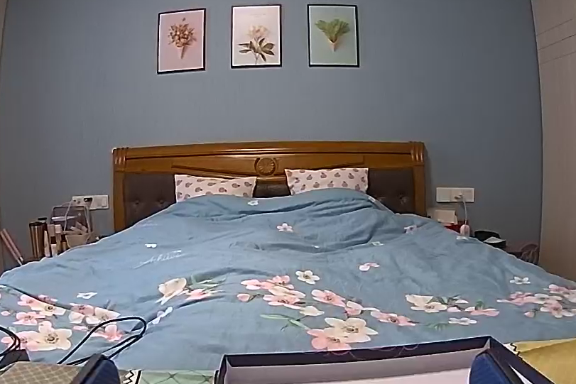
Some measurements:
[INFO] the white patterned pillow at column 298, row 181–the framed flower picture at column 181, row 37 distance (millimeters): 1145
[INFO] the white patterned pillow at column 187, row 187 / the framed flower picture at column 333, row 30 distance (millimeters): 1261
